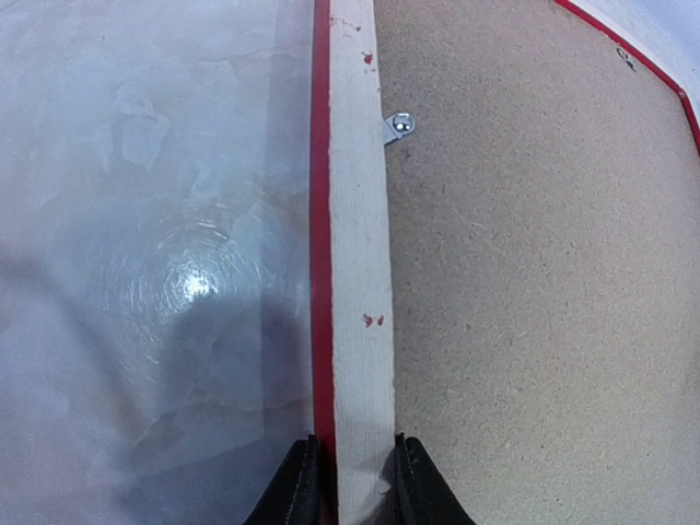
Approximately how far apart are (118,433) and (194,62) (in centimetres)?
11.2

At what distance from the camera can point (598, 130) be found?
0.161m

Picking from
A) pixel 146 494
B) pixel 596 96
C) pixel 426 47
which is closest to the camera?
pixel 146 494

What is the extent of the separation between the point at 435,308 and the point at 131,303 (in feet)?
0.284

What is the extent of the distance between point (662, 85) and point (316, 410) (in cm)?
33.2

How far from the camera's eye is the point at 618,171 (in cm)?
16.0

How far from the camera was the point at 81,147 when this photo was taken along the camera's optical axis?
0.296ft

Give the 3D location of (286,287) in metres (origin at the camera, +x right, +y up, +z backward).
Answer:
(-0.018, -0.007, -0.104)

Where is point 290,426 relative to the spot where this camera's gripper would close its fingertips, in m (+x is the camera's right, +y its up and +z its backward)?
(-0.018, 0.007, -0.004)

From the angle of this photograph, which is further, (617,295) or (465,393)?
(617,295)

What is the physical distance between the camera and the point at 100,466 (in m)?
0.078

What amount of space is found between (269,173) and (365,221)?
0.032 m

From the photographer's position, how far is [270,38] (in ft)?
0.382

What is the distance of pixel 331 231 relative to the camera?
96 millimetres

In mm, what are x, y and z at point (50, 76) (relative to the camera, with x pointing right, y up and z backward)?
(-97, 61, -88)

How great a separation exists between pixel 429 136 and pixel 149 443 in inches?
5.08

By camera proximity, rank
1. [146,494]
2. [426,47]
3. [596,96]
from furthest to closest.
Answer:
1. [596,96]
2. [426,47]
3. [146,494]

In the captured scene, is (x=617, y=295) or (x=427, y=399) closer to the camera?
(x=427, y=399)

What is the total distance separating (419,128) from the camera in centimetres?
12.7

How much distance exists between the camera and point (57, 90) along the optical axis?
89mm

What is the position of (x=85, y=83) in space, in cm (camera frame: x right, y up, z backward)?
(-8.4, 5.7, -9.3)

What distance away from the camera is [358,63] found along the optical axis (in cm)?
11.0

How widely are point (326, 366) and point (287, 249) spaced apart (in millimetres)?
34

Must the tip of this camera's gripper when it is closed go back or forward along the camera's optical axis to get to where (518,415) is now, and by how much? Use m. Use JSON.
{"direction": "forward", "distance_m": 0.023}

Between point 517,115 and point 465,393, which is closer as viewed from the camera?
point 465,393

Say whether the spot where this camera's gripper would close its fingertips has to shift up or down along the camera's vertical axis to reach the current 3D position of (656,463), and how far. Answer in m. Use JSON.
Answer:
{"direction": "down", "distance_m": 0.056}

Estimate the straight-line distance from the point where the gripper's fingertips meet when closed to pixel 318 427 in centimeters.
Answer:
1.2
